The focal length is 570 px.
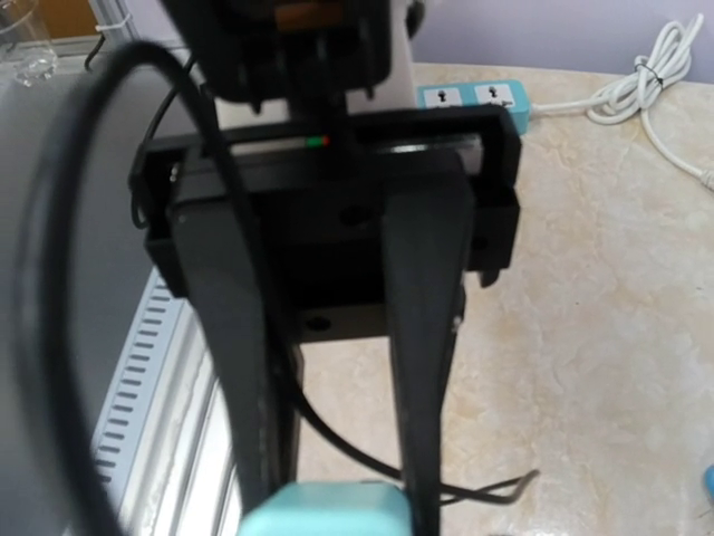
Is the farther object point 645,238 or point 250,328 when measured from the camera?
point 645,238

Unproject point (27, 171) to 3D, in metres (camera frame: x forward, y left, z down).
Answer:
(0.571, 0.356, -0.107)

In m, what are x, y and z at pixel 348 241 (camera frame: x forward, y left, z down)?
(0.149, 0.001, -0.007)

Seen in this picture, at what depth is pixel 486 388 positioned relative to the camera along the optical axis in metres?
0.39

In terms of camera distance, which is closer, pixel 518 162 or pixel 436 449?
pixel 436 449

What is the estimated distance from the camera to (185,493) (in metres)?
0.37

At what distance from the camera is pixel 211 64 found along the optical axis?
9.7 centimetres

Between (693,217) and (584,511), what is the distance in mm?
280

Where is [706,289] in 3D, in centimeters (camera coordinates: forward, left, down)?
(41.7, -28.8, 1.7)

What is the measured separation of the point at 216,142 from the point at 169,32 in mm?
633

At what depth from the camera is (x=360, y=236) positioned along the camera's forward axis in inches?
5.45

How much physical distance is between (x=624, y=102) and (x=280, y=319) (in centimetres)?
52.9

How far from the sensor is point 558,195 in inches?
19.04

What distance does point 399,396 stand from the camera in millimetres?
111

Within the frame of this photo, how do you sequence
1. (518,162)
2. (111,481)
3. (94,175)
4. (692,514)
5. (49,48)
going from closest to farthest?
(518,162) < (692,514) < (111,481) < (94,175) < (49,48)

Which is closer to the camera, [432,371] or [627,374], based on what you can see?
[432,371]

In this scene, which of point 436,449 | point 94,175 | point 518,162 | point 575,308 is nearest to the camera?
point 436,449

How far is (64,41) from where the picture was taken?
704 mm

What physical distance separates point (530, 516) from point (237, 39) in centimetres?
34.7

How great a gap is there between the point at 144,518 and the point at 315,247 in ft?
1.01

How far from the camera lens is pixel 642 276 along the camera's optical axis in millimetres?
431

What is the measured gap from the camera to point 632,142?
512mm

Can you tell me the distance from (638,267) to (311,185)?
0.39 m
